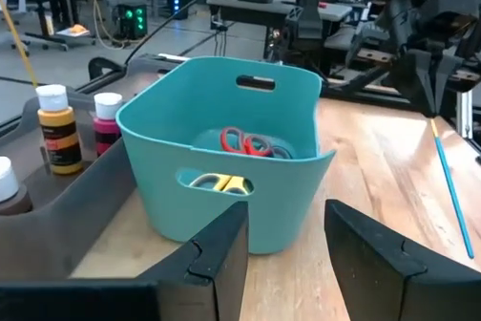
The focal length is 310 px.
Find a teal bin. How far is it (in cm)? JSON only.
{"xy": [167, 187], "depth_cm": 24.7}
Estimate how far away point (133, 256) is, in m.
0.279
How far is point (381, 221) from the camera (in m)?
0.359
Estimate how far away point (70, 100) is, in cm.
36.3
